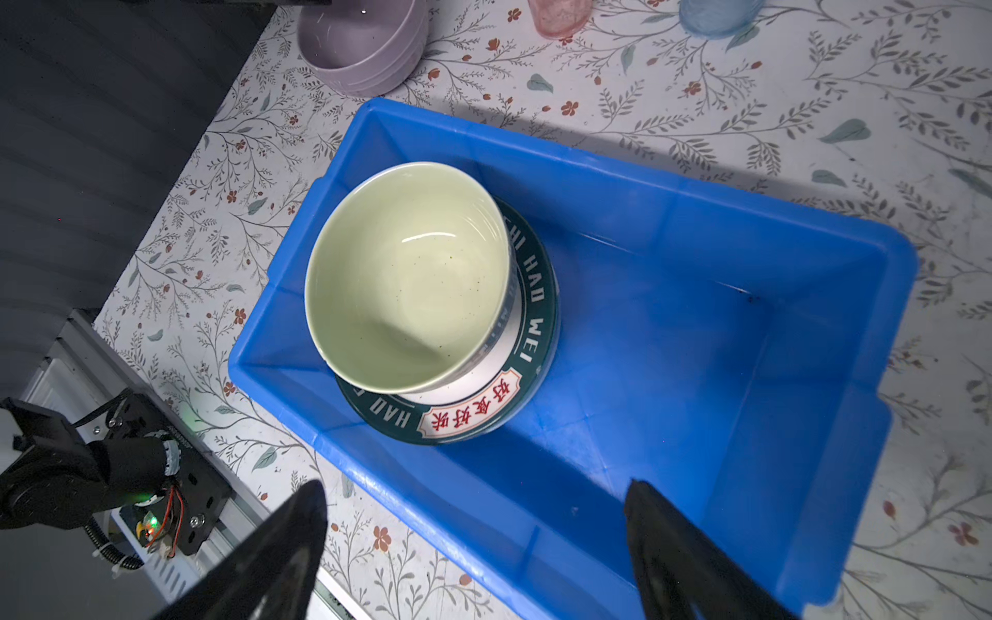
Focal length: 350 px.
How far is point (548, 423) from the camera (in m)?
0.28
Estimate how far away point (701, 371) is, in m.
0.26
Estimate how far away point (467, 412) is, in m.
0.26
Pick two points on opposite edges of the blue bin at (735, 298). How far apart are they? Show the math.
True size ≈ 37.4 cm
Opposite edges: (255, 308), (875, 465)
Size in pixels = √((875 − 255)² + (465 − 308)²) = 640 px
